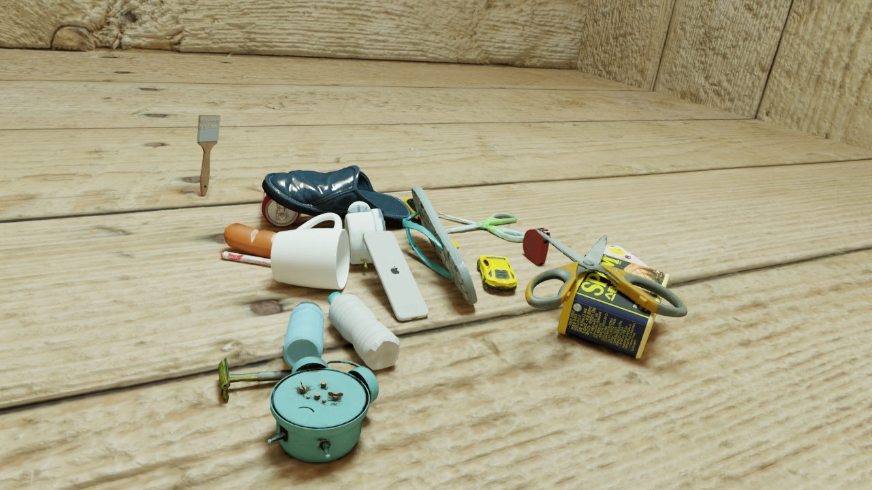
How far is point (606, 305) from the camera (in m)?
0.770
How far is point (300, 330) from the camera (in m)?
0.671
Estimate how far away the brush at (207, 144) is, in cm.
108.7
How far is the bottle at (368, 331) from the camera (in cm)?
72.5
